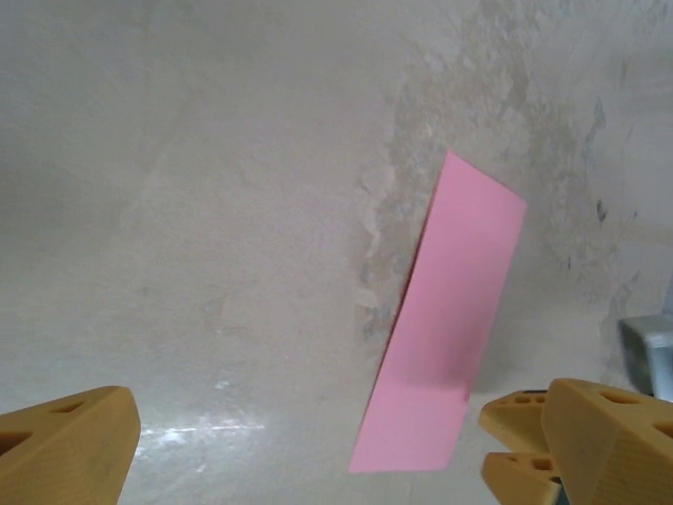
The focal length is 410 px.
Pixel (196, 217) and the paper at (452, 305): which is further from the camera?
paper at (452, 305)

